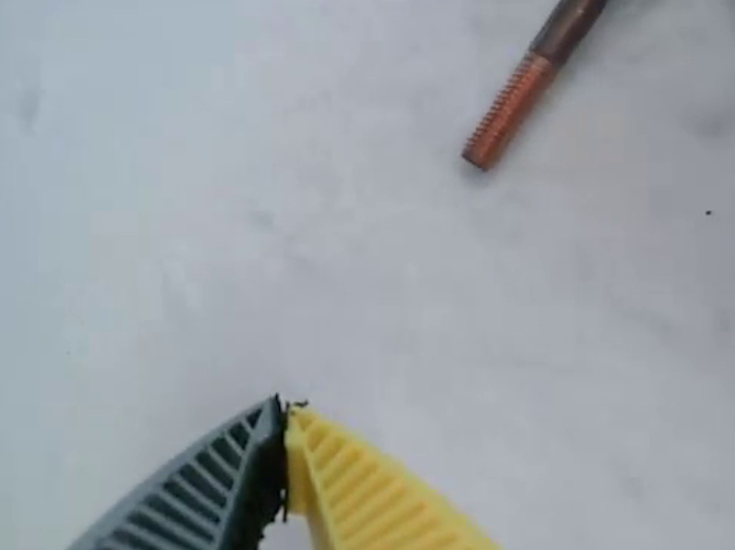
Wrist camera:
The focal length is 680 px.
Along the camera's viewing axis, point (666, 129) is 163 millimetres out.
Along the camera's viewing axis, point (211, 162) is 231 millimetres out.
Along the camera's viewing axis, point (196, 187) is 232 millimetres out.
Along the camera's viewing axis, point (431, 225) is 187 millimetres out.
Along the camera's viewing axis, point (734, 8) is 162 millimetres out.
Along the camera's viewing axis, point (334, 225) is 202 millimetres out.
